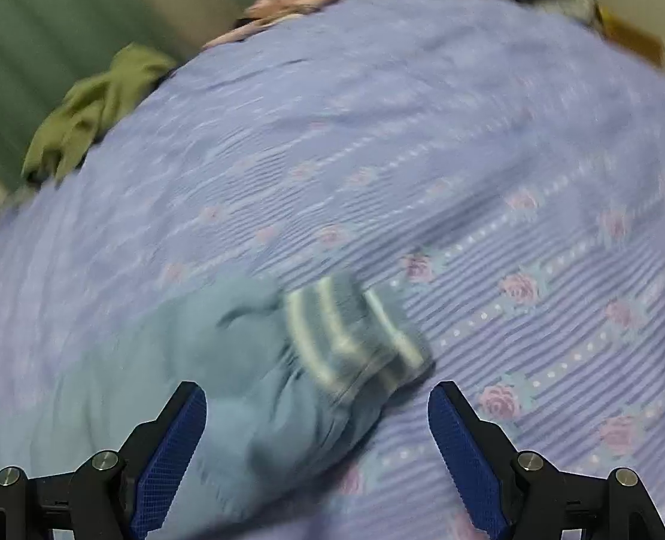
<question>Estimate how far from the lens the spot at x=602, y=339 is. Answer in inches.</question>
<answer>6.2</answer>
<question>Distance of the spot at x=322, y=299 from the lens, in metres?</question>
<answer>0.174</answer>
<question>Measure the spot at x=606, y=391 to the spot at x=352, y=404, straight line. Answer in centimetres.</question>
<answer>13.1</answer>
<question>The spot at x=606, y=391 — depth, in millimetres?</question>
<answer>141</answer>
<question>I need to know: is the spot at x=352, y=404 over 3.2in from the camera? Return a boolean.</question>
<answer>true</answer>
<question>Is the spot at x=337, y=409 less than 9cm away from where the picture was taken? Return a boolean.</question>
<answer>false</answer>
